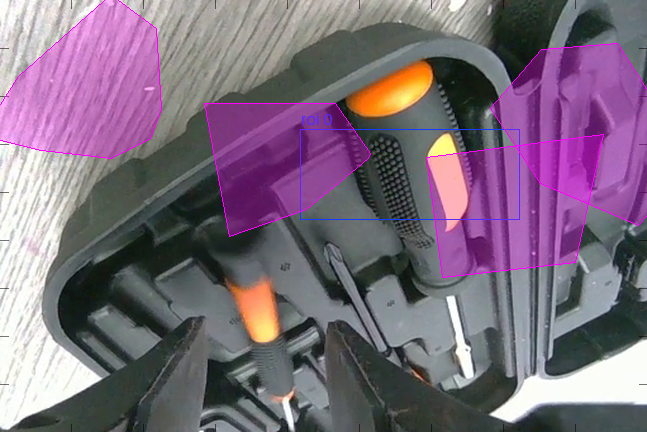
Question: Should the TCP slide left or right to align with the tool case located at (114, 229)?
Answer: left

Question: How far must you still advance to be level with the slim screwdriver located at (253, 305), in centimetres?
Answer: 1.0

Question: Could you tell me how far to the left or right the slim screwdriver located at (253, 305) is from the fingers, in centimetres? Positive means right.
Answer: -0.4

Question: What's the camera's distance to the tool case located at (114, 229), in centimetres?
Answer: 11.8

